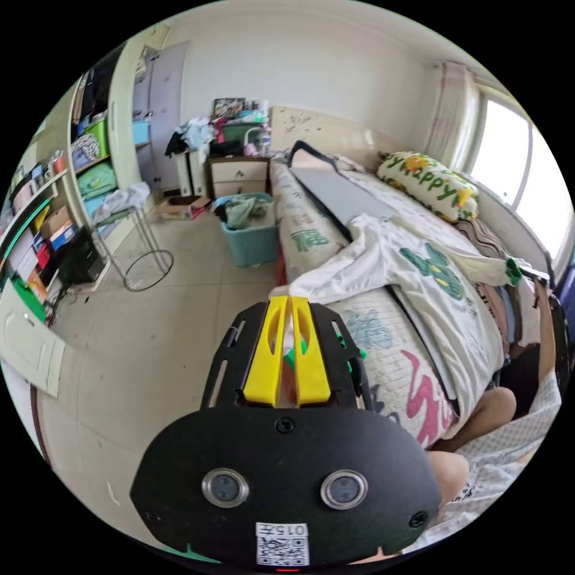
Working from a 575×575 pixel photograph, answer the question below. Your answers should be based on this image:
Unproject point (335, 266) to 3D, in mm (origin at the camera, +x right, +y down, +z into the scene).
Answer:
(99, -56, 350)

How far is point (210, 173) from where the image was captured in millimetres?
1291

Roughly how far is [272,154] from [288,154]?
0.35 meters

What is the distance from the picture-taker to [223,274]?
982 millimetres

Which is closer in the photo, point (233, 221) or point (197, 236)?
point (233, 221)

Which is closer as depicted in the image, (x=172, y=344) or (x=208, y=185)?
(x=172, y=344)

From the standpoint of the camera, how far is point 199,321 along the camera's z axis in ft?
2.53

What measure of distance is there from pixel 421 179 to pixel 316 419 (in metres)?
1.99

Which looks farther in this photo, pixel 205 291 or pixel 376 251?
pixel 205 291

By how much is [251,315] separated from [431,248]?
2.429 feet

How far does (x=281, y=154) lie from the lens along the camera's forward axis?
51.75 inches

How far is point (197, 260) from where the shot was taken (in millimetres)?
1035

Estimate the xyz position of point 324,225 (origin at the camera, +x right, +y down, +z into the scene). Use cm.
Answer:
(11.6, -21.9, 51.7)

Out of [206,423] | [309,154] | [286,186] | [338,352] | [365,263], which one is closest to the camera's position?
[206,423]

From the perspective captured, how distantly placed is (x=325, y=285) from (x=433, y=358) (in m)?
0.26

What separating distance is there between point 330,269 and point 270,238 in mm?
645

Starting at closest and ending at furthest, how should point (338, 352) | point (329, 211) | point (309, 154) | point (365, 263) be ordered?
point (338, 352) < point (365, 263) < point (329, 211) < point (309, 154)

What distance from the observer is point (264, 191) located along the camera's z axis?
1.49m

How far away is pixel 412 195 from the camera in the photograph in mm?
1261

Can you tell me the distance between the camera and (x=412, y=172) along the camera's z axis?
44.87 inches

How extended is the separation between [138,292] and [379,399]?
1268mm

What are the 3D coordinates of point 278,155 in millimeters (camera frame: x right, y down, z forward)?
(-111, -1354, 1333)

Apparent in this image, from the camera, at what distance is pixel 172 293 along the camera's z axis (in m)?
0.85
